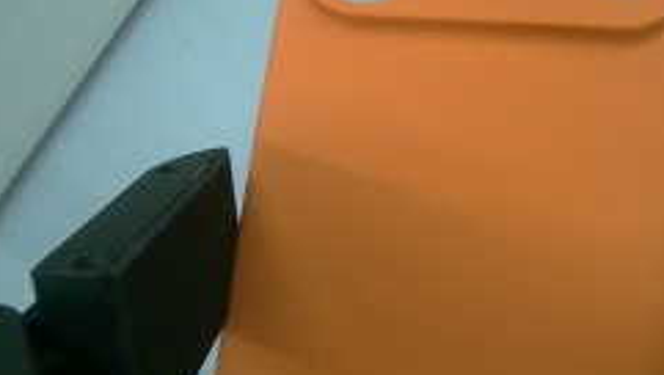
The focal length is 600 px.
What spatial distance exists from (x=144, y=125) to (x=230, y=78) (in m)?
0.030

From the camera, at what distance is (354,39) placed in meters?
0.095

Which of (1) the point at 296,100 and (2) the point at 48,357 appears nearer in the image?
(2) the point at 48,357

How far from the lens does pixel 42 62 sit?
182mm

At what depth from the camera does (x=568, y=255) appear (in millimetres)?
81

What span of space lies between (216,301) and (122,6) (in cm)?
13.6

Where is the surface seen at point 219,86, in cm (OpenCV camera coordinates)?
(-3.2, -2.9, 18.1)

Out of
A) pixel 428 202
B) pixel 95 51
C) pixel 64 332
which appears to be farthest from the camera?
pixel 95 51

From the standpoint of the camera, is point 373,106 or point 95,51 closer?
point 373,106

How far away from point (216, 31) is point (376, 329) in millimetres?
129

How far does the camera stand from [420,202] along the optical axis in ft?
0.289

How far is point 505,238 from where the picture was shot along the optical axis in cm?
8.4

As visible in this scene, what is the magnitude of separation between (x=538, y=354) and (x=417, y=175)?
0.101 feet

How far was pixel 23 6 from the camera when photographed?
0.559 ft

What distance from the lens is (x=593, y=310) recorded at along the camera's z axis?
0.079m

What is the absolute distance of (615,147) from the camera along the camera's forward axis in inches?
3.27

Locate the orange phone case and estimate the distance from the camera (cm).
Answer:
(467, 246), 8.5 cm

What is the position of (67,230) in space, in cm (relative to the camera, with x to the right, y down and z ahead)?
(-7.5, 1.2, 18.7)
